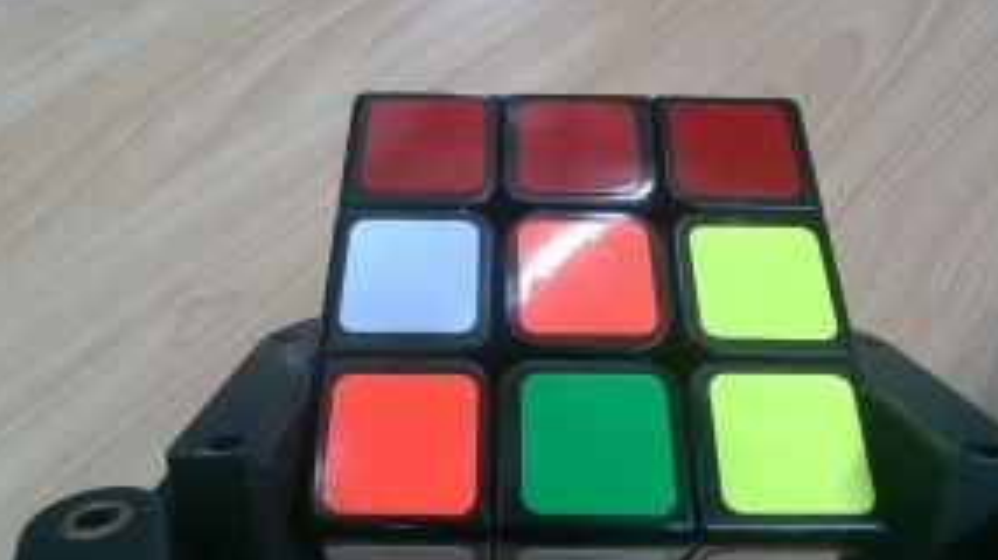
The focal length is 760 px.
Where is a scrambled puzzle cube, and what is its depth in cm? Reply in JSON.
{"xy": [593, 467], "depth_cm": 7.9}
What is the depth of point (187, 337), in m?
0.197
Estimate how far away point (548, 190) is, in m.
0.093
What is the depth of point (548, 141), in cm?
9.6
